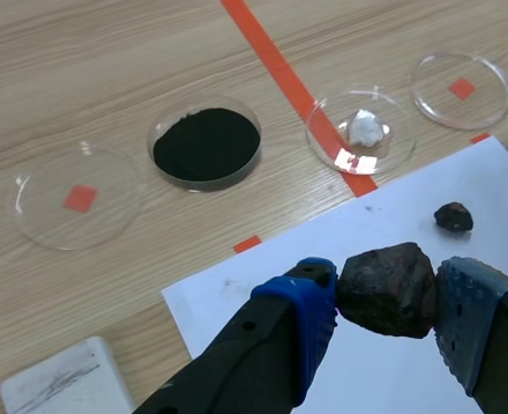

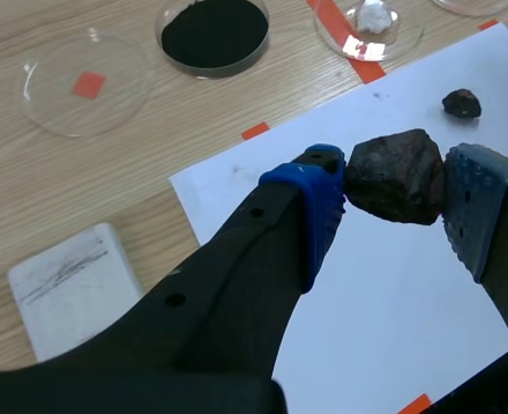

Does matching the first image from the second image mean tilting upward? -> yes
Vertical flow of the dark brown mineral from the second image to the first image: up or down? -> down
